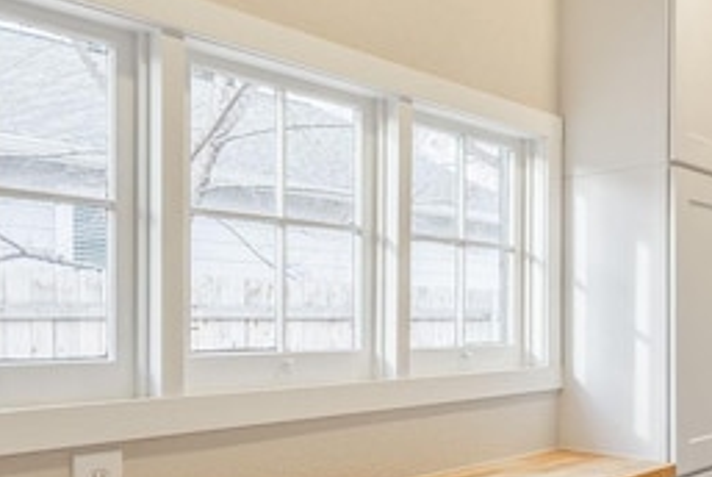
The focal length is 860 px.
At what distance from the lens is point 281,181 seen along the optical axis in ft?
5.83

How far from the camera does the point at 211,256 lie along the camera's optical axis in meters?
1.66

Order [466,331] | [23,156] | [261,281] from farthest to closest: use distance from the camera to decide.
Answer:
[466,331] > [261,281] > [23,156]

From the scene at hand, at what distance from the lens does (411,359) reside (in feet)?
6.44

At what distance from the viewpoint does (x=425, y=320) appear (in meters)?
2.04

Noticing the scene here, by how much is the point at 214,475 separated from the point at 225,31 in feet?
2.61

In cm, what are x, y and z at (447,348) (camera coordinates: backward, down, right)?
(-208, 27, 23)

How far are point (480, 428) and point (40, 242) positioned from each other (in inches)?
44.1

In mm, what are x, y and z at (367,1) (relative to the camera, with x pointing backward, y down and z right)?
(-1897, -495, 29)

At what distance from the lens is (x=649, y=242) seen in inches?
83.6

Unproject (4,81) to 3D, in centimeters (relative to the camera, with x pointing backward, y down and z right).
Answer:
(-142, -24, -54)

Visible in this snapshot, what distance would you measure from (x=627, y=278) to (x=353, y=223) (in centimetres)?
76

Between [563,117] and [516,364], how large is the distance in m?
0.69

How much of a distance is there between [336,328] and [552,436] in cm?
78

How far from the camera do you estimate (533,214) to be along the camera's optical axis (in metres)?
2.31

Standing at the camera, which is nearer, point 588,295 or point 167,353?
point 167,353

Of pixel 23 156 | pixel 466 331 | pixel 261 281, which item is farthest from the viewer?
pixel 466 331

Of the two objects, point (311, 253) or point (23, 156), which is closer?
point (23, 156)

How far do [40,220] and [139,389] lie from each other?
323 millimetres

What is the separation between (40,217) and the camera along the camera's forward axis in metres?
1.44

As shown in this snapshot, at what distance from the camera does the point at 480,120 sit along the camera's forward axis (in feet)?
7.01

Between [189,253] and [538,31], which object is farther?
[538,31]

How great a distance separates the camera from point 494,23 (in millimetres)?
2205
